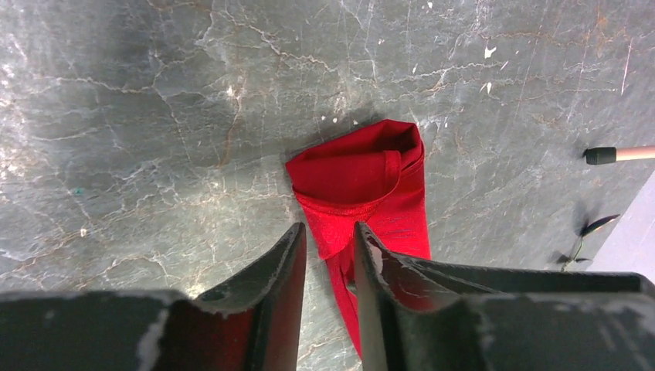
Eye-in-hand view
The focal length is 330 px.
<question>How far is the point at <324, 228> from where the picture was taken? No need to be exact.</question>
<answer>About 17 centimetres.</answer>
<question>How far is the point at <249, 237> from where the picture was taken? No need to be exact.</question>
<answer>About 18 centimetres.</answer>
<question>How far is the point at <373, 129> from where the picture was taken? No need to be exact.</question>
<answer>About 18 centimetres.</answer>
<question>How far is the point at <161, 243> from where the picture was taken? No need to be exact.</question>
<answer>About 15 centimetres.</answer>
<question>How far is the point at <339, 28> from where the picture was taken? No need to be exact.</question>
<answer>About 15 centimetres.</answer>
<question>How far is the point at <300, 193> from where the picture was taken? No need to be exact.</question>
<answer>About 17 centimetres.</answer>
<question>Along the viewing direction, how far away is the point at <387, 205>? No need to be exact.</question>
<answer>About 21 centimetres.</answer>
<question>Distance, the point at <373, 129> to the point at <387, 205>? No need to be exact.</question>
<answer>About 5 centimetres.</answer>
